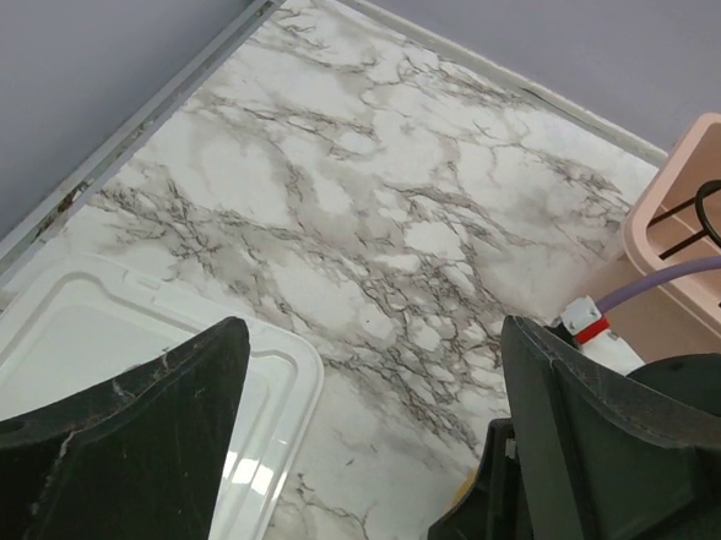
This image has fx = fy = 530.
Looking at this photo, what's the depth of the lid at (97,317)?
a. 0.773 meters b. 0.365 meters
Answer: b
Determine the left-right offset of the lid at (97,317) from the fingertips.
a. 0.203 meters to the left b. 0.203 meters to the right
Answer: a
